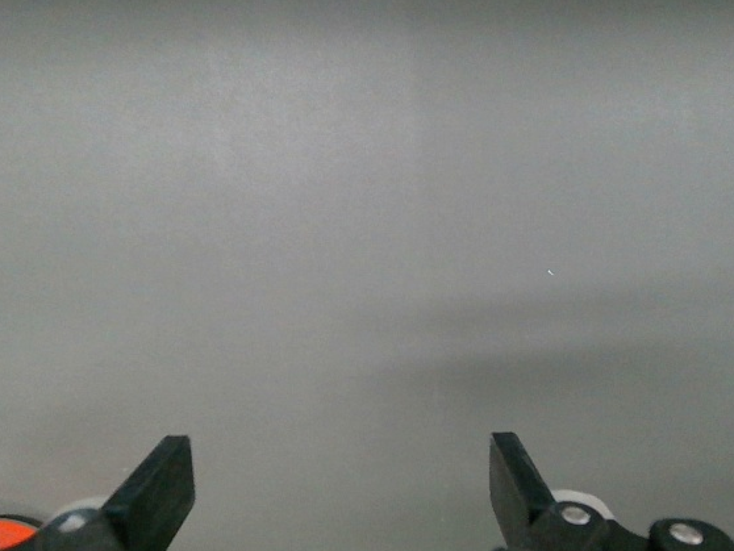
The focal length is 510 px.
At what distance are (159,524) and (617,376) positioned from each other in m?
0.575

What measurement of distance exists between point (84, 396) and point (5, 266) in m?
0.170

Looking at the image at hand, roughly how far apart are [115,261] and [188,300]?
3.58 inches

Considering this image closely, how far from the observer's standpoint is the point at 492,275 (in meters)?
0.567

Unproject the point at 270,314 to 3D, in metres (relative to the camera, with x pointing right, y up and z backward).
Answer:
(-0.108, -0.044, -0.575)

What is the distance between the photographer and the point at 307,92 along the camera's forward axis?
0.535 metres

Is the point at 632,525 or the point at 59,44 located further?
the point at 632,525

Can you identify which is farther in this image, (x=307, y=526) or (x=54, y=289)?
(x=307, y=526)

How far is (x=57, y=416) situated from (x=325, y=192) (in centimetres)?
40.9

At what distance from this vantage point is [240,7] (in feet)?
1.711

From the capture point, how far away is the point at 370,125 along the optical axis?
21.26 inches

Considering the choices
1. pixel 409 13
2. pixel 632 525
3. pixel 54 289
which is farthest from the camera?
pixel 632 525

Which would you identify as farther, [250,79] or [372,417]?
[372,417]

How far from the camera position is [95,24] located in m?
0.525

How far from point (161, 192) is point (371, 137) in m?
0.235

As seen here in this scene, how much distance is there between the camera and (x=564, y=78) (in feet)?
1.742

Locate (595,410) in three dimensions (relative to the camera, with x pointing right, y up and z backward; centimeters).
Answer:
(26.9, -16.0, -59.4)

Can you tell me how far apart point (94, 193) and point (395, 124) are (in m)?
0.334

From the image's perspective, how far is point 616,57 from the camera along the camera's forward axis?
52.7 cm

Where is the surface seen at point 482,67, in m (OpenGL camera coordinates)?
(0.121, 0.218, -0.530)

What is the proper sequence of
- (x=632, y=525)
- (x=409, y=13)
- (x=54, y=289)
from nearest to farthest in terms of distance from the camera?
(x=409, y=13) < (x=54, y=289) < (x=632, y=525)

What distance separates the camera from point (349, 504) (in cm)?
61.4

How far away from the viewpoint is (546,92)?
534 millimetres
